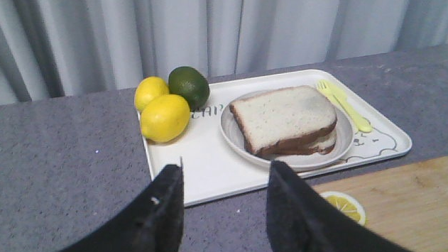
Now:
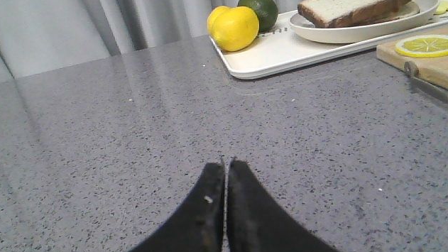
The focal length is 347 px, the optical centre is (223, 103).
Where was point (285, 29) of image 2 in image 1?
[215, 110]
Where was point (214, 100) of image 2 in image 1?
hidden
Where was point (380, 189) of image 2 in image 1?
out of view
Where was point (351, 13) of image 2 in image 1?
[278, 142]
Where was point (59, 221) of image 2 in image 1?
out of view
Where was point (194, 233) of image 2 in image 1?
on the gripper
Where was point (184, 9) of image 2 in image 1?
[110, 58]
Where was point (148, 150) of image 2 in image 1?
out of view
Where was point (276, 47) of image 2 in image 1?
[204, 148]
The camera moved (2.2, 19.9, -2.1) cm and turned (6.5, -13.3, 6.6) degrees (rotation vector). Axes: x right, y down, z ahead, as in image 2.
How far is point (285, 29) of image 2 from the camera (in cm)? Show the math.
Same point in image 1: (215, 110)
Lens distortion: small
Without the rotation = (215, 110) rotated by (-6.5, 13.3, -6.6) degrees = (300, 146)
Disparity in y = 146 - 29 = 117 px
Pixels from centre = 146 - 103 = 43 px
Depth = (focal length * move down - pixels from centre * move ahead) / disparity = (347 * 19.9 - 43 * (-2.1)) / 117 = (6905.3 - (-90.3)) / 117 = 6995.6 / 117 = 59.8 cm
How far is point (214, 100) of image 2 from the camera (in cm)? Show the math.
Same point in image 1: hidden, so can't triangulate
Depth ≈ 39.0 cm
